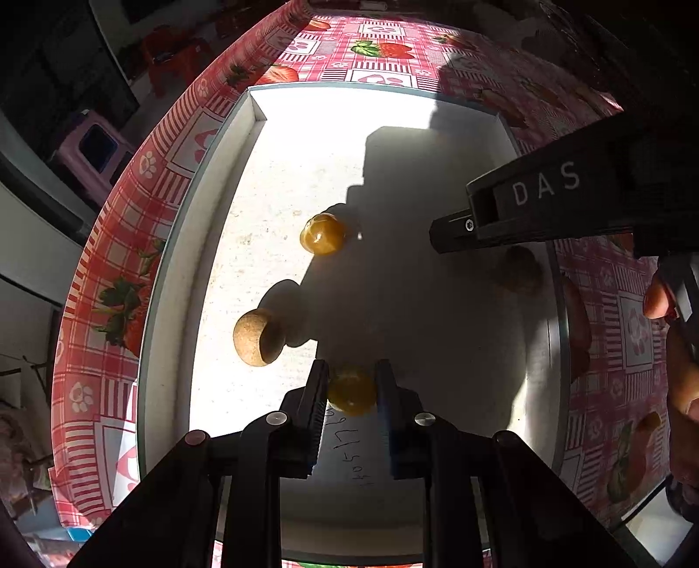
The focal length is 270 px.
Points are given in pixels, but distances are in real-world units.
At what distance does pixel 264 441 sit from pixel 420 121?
0.234 m

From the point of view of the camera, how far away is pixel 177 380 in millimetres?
125

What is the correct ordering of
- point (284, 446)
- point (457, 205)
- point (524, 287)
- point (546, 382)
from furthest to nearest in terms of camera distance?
point (457, 205) > point (524, 287) > point (546, 382) > point (284, 446)

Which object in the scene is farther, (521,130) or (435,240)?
(521,130)

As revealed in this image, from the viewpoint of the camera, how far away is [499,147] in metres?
0.163

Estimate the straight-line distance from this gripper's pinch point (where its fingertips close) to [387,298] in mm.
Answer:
41

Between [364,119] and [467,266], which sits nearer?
[467,266]

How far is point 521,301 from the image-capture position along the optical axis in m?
0.140

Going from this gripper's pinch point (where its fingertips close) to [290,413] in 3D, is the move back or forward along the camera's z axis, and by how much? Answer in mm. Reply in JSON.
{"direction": "back", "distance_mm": 49}

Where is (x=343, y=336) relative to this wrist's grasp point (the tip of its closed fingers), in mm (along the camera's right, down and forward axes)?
(-4, -16, 4)

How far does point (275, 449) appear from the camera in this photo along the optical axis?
67mm

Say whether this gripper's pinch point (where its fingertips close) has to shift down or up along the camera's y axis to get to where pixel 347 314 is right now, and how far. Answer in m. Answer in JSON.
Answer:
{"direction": "up", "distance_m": 0.026}

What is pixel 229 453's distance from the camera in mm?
64

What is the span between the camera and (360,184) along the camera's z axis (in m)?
0.163

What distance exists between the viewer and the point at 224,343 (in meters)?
0.133

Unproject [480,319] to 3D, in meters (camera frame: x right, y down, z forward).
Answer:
(0.071, 0.012, 0.138)

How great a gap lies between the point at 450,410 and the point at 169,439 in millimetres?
157

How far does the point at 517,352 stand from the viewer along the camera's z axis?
0.435 ft

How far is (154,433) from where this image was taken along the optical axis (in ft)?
0.329

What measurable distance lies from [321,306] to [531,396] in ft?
0.420

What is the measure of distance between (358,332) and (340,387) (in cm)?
3.2

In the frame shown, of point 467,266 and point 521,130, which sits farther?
point 521,130

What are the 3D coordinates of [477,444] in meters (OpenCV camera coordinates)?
(0.038, 0.045, 0.067)

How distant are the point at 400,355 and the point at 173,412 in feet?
0.432

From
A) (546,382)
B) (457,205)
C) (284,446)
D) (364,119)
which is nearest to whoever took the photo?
(284,446)

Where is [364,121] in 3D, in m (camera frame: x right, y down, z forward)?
(0.010, -0.142, 0.184)

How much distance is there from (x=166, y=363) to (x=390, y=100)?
0.772 ft
